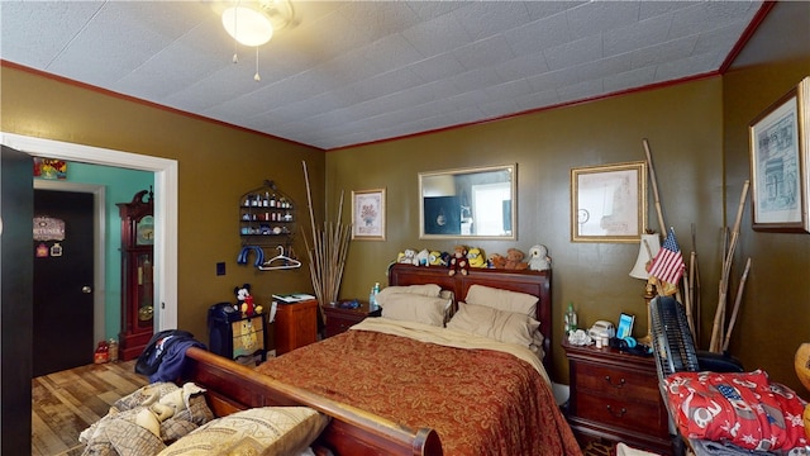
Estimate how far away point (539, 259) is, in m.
2.922
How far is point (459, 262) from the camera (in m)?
3.311
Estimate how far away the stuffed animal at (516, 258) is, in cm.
304.5
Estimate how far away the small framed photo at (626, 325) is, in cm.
254.9
